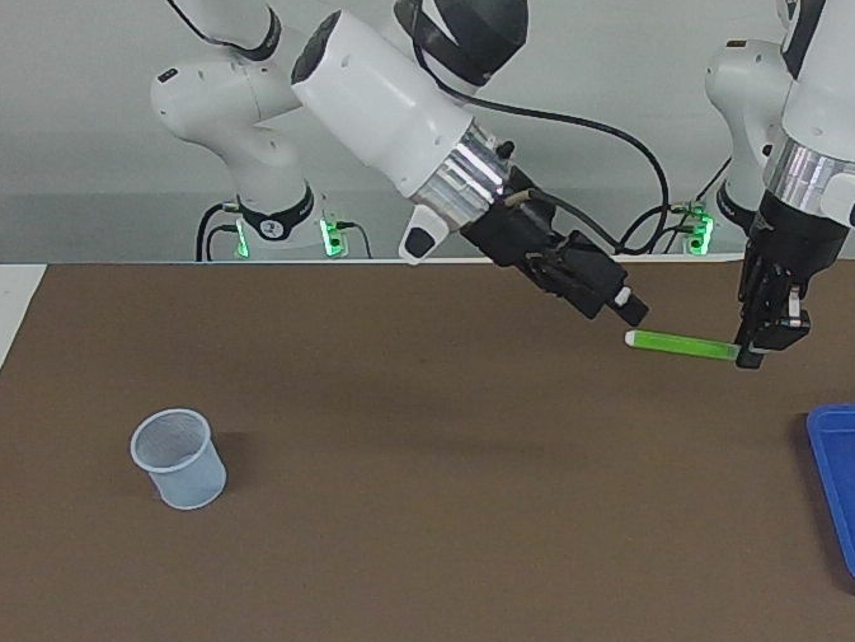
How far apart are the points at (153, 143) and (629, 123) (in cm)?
107.9
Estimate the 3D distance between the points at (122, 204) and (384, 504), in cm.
134.7
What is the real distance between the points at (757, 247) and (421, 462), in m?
0.54
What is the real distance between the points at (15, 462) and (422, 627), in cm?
58.4
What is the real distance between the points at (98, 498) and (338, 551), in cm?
31.8
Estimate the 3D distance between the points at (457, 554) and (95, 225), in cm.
153.1
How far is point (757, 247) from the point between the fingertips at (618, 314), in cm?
14.3
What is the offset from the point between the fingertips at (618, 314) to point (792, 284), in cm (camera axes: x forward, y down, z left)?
-8.9, -1.4, -13.3
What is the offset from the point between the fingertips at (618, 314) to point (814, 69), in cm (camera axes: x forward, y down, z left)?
-18.3, -14.9, -11.6
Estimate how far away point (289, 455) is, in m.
1.03
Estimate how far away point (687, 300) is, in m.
1.20
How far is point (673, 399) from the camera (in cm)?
109.4
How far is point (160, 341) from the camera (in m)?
1.14
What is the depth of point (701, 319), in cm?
118.0
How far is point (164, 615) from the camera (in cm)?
90.1
